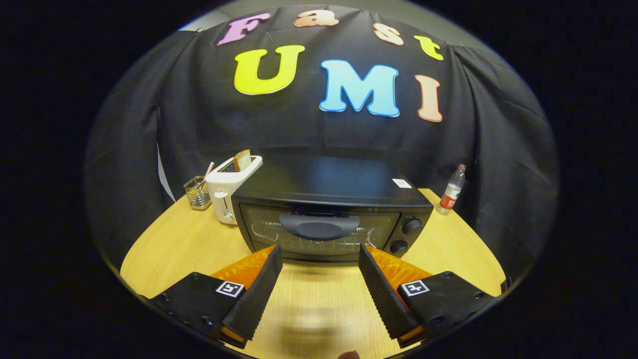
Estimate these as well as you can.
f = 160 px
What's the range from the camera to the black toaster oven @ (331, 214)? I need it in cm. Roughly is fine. From the lens, the black toaster oven @ (331, 214) is about 21 cm away.
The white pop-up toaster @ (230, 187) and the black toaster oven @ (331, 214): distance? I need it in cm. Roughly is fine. The distance separating the white pop-up toaster @ (230, 187) and the black toaster oven @ (331, 214) is roughly 23 cm.
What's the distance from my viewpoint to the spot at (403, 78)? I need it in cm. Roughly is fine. From the lens, the spot at (403, 78) is about 55 cm away.
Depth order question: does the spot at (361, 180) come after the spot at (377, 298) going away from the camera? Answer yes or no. yes
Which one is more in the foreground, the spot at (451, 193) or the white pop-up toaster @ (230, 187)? Between the spot at (451, 193) and the white pop-up toaster @ (230, 187), the lens is nearest to the white pop-up toaster @ (230, 187).
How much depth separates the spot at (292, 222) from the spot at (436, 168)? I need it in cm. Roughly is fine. In this image, the spot at (436, 168) is behind the spot at (292, 222) by roughly 56 cm.
